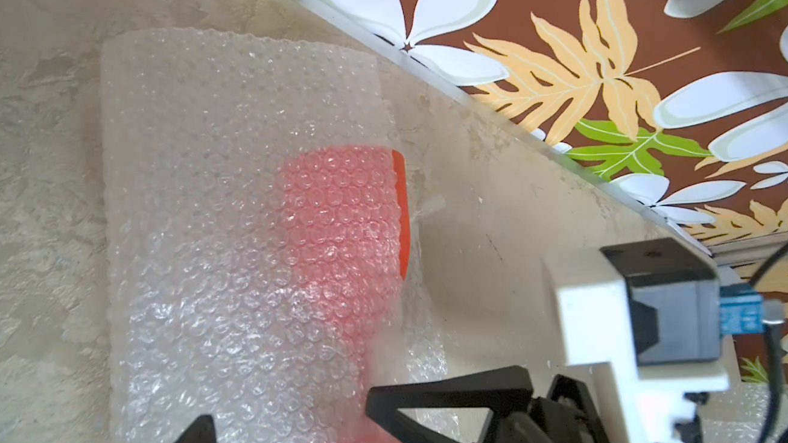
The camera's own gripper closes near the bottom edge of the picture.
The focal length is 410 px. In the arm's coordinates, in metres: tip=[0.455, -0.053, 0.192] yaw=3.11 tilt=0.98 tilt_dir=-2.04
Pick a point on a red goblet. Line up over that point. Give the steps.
Red goblet: pixel (336, 222)
Going straight down, the gripper lands at: (198, 408)
Offset right in the picture: about 0.056 m
Offset up in the picture: about 0.100 m
Picture right, in the arm's axes = (cos(yaw), sin(yaw)) = (cos(3.11), sin(3.11)) = (-1.000, 0.032)
Picture up, in the arm's axes = (-sin(yaw), cos(yaw)) = (-0.032, -1.000)
Move = offset right * picture right + offset up * picture up = 0.056 * (-1.000, 0.032) + 0.100 * (-0.032, -1.000) = (-0.059, -0.098) m
New position = tip + move = (0.455, -0.053) + (-0.059, -0.098) = (0.396, -0.151) m
Distance to move = sqrt((-0.059)^2 + (-0.098)^2) = 0.114 m
Already lined up (within 0.02 m)? 0.114 >= 0.02, so no
